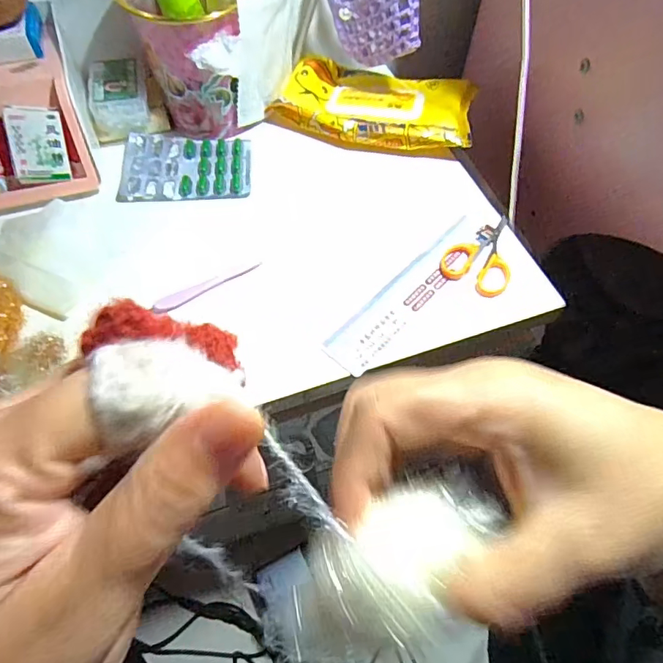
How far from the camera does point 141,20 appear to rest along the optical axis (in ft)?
1.294

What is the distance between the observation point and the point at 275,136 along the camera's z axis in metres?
0.496

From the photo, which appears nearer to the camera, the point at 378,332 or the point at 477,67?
the point at 378,332

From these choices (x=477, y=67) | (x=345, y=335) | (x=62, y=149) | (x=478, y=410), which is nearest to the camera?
(x=478, y=410)

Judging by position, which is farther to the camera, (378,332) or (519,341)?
(519,341)

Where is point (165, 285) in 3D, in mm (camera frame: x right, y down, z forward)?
(-140, -39, 409)

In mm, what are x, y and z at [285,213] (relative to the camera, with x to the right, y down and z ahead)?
(-42, -109, 445)

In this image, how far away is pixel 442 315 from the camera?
0.383m

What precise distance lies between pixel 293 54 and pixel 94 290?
0.338 m

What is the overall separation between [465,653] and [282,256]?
60.7cm

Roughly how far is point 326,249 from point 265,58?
195mm

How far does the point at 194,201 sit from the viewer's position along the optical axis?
0.447m

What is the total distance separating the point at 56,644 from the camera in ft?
0.338

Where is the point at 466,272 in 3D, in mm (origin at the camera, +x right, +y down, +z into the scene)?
(113, -49, 404)

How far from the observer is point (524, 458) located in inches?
6.06

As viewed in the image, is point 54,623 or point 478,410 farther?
point 478,410

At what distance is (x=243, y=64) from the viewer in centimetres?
42.7

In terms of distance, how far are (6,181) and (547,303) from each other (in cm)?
47.5

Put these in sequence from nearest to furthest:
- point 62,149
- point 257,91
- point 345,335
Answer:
point 345,335 < point 62,149 < point 257,91

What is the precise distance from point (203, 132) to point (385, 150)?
18.3cm

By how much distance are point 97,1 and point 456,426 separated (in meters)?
0.553

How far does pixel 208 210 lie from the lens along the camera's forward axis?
44.4cm

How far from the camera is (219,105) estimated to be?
45.9 cm
